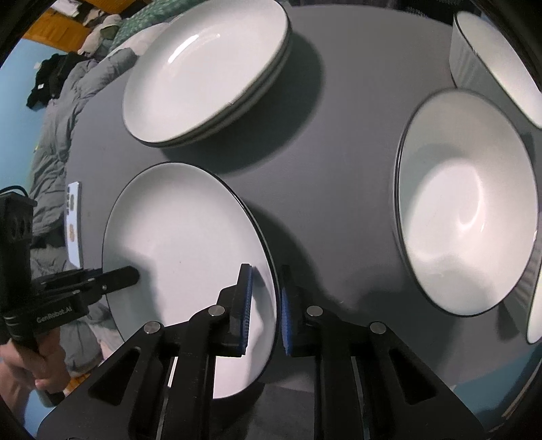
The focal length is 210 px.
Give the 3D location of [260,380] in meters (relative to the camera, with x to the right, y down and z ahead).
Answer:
(-0.003, 0.146, 0.152)

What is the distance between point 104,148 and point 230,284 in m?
0.267

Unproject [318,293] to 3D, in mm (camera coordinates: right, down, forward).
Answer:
(38, 51, 136)

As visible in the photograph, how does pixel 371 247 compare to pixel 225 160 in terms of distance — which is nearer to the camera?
pixel 371 247

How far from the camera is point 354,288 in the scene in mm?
127

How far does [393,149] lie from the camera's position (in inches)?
4.53

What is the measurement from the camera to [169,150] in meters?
0.175

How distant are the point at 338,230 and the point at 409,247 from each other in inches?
1.92

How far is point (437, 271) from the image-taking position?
9.6 cm

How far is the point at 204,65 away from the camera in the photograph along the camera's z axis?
0.504 ft

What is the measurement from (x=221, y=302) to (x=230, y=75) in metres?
0.169

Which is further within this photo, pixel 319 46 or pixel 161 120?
pixel 161 120

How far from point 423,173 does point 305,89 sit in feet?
0.336

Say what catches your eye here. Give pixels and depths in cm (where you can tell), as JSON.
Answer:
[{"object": "plate", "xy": [182, 237], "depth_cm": 15.1}, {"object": "large white bowl", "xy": [467, 202]}, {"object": "phone", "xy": [74, 223]}]

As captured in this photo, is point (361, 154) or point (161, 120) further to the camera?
point (161, 120)

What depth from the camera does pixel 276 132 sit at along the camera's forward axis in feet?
0.464

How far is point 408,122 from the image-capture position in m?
0.109

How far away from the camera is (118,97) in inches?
8.50
